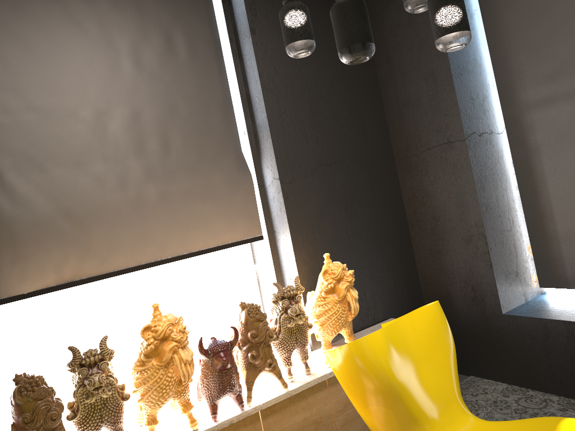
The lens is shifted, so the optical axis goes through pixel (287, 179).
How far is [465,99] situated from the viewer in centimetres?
345

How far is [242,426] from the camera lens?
8.38 feet

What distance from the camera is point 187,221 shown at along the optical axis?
10.5 ft

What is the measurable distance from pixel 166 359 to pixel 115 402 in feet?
0.95

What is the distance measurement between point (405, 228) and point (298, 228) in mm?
1020

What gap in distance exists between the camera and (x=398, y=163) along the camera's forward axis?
393 cm

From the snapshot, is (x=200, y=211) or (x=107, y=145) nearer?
(x=107, y=145)

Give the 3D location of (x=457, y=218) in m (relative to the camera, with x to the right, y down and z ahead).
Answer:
(1.21, 0.27, 3.54)

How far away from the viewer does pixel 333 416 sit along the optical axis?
9.38 feet

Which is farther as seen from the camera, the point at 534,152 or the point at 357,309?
the point at 534,152

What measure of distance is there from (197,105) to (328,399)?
2.02 meters

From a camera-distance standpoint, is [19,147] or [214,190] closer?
[19,147]

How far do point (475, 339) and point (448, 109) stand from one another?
1656mm

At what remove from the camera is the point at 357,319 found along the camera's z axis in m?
3.54

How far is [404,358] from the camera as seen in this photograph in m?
2.29

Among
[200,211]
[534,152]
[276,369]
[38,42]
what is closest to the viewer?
[276,369]

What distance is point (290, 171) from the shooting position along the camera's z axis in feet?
11.2

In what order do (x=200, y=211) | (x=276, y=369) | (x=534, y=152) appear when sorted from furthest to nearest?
(x=534, y=152)
(x=200, y=211)
(x=276, y=369)

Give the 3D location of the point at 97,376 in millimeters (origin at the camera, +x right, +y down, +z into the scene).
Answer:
(-823, 858, 2157)

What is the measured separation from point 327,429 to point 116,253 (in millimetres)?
1582

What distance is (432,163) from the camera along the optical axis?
12.0ft

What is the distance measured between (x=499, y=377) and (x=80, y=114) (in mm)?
3261

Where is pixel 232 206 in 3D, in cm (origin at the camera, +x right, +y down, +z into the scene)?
(-37, 18, 337)
